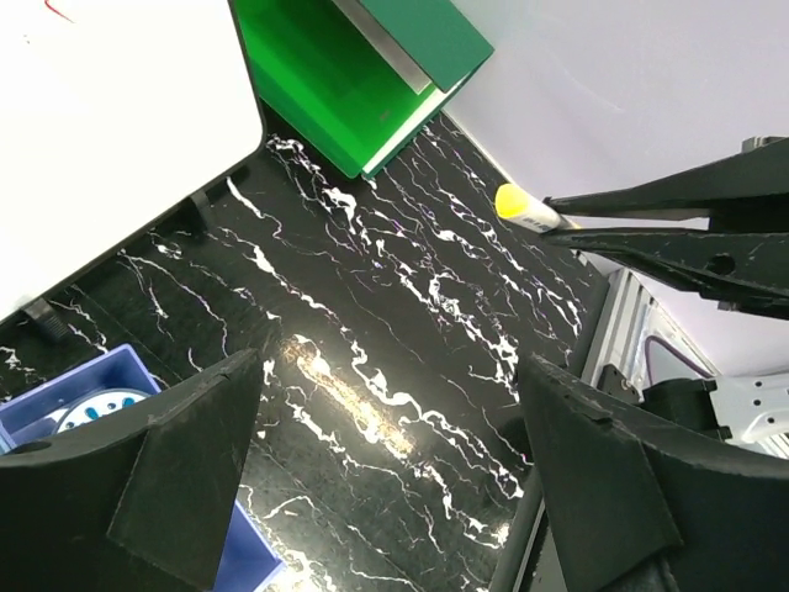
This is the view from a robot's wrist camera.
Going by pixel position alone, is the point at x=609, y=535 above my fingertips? no
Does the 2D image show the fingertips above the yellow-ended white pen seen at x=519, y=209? no
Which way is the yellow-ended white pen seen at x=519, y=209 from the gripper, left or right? right
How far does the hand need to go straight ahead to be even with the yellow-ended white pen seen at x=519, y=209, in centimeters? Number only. 6
